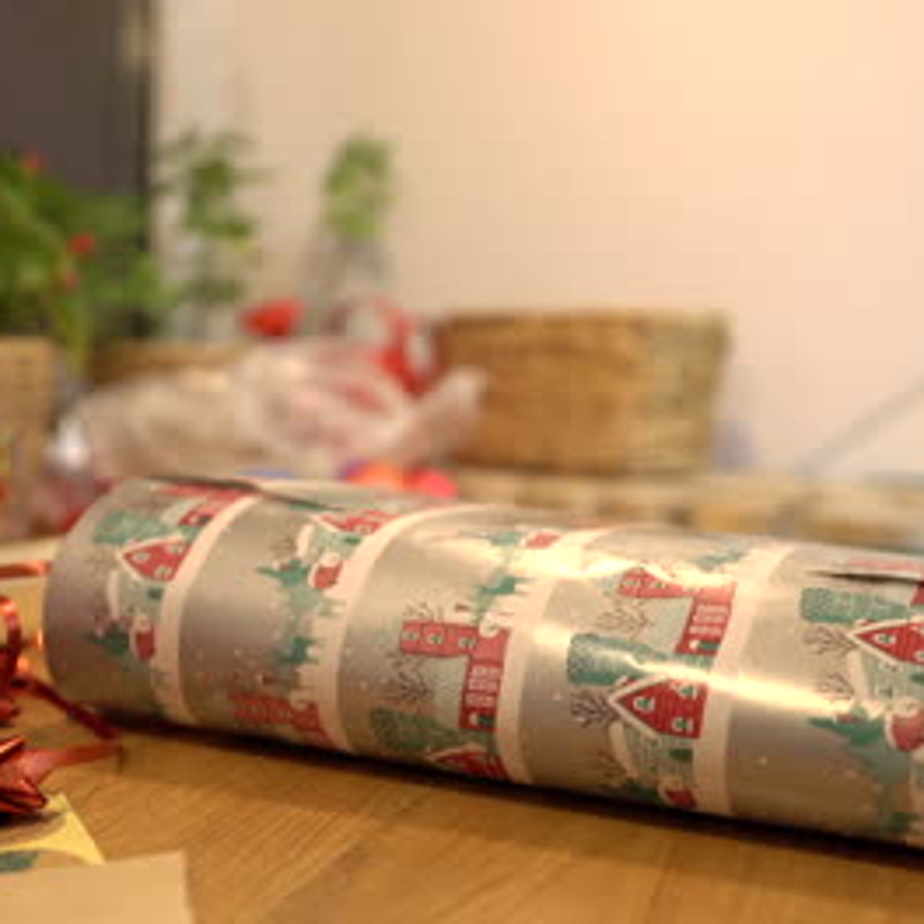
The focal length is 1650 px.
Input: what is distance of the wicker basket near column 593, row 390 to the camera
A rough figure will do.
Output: 1.2 m.
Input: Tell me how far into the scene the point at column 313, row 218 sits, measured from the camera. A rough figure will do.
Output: 1.5 m.
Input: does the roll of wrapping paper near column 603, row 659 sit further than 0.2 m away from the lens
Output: Yes.
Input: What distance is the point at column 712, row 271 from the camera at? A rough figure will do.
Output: 1.4 m.
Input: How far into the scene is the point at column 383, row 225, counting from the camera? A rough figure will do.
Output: 1.5 m.
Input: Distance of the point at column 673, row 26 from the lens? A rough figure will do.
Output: 1.4 m.
